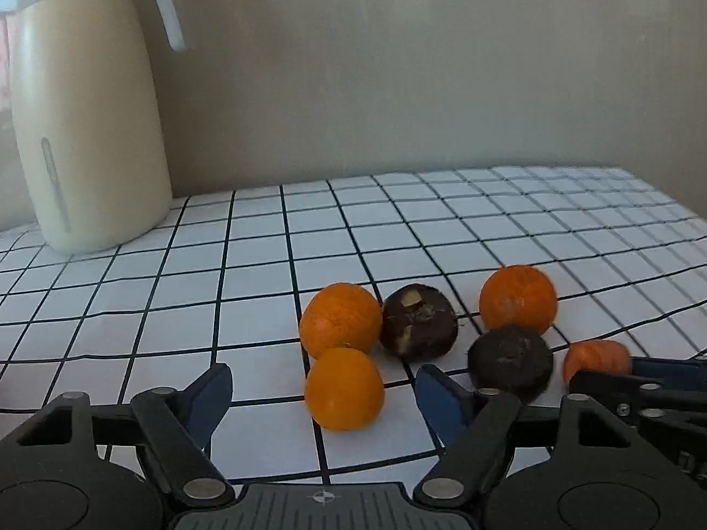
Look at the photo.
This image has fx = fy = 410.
How far away does the cream thermos jug near [87, 125] sit from the point where this was shot? Give it in m.
0.254 meters
I need the width of the orange fruit near [344, 395]. Give it in m.
0.031 meters
What's the range from the camera to the orange fruit near [344, 395]? Give it in m.
0.149 meters
